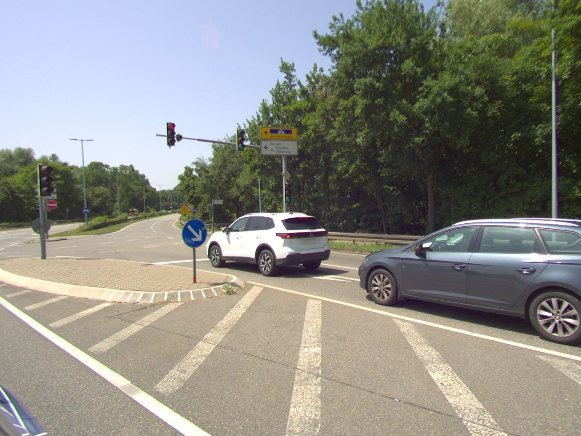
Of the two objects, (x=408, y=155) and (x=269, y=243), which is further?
(x=408, y=155)

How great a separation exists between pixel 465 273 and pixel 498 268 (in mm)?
477

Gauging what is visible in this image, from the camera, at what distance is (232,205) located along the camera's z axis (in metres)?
46.0

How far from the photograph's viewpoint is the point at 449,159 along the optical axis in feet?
60.9

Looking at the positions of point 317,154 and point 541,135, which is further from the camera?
point 317,154

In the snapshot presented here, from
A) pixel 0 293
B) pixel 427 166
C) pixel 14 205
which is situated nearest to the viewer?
pixel 0 293

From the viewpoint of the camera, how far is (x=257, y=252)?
10242mm

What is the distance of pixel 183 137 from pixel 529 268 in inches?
716

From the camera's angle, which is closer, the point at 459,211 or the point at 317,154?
the point at 459,211

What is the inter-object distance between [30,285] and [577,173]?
18316mm

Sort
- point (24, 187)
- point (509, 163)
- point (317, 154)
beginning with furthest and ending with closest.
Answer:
point (24, 187)
point (317, 154)
point (509, 163)

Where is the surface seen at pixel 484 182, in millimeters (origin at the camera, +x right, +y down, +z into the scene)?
(8135, -1451, 15394)

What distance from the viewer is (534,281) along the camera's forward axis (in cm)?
446

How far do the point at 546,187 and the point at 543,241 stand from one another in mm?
11190

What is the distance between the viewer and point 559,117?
12.7 m

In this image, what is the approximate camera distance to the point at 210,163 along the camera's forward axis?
4629 centimetres

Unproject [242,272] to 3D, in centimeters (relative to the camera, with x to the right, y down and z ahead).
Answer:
(-134, 148, 1063)

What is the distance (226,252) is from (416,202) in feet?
42.5

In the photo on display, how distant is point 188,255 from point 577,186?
585 inches

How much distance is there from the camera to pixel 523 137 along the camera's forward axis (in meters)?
13.9

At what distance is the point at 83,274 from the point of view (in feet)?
31.5

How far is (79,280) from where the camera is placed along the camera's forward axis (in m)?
8.64

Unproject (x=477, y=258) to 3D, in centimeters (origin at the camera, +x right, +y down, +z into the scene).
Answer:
(255, 53, 502)
